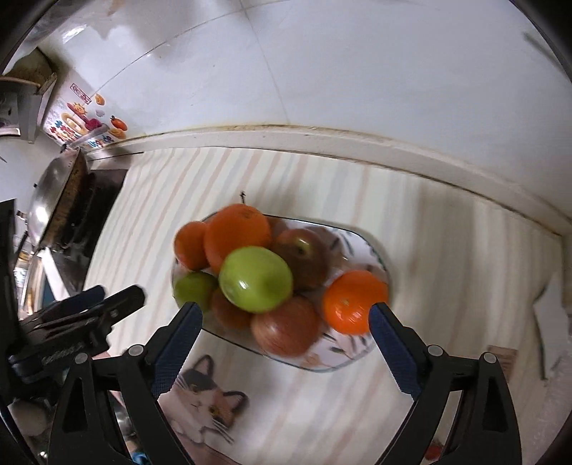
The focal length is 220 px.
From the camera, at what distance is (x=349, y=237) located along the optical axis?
240 mm

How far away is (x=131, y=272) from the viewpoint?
34.7 cm

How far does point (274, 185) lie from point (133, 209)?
32.7 centimetres

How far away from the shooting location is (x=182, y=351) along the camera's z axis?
8.5cm

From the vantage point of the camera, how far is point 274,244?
0.730 feet

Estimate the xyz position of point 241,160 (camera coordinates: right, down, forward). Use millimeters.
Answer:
(-71, -140, 353)

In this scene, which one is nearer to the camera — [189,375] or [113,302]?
[113,302]

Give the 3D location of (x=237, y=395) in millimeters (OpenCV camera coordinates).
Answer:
(-60, 198, 233)

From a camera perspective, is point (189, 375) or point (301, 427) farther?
point (189, 375)

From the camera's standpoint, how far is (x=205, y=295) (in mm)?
236

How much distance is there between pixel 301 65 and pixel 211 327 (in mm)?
323

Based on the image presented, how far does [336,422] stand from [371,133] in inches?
14.49

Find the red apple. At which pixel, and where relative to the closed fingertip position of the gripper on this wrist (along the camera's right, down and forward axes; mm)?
(286, 331), offset (1, 42, 57)

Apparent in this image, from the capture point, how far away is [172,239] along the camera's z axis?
1.116 ft

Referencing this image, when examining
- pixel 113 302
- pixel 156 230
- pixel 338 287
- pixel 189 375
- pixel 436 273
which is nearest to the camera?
pixel 113 302

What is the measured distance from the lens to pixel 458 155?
207 millimetres

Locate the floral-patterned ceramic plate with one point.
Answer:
(361,243)

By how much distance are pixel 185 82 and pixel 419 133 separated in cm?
33.4

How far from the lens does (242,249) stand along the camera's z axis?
18.2cm
